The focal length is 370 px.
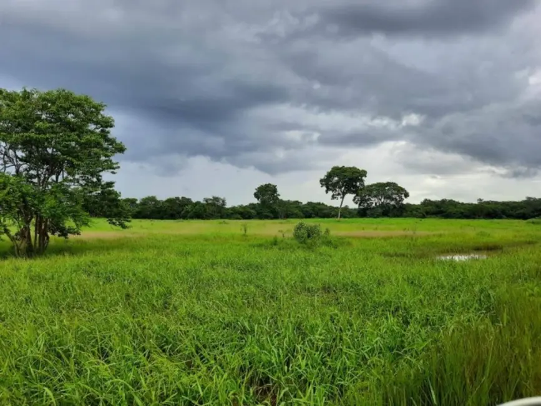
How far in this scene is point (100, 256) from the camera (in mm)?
15797

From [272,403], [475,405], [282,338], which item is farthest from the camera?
[282,338]

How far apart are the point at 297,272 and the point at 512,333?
6.83 m

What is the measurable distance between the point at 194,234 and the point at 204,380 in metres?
27.0

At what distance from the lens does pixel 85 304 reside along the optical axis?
7.64m

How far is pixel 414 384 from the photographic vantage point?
376cm

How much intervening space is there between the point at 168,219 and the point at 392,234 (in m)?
42.1

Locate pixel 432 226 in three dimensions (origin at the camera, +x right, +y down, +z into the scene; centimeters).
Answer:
(1816, 263, 4138)

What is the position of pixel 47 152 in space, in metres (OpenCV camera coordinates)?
(-10.79, -2.43, 17.83)

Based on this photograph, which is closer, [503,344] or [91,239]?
[503,344]

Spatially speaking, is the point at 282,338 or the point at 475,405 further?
the point at 282,338

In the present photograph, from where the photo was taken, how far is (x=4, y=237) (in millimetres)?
27094

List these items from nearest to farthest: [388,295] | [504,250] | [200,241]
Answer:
[388,295]
[504,250]
[200,241]

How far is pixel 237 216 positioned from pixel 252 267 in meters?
55.5

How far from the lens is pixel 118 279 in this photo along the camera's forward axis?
10.6 meters

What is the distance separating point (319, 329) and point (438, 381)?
80.5 inches

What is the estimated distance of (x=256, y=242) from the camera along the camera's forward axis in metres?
23.4

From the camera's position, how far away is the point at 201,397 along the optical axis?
3.81 metres

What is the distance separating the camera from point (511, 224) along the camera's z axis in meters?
43.2

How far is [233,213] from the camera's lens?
69.1 meters

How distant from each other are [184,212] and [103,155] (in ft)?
157

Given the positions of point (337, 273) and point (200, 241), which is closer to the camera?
point (337, 273)

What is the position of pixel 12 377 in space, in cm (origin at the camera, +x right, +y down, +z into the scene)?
(-297, 201, 425)
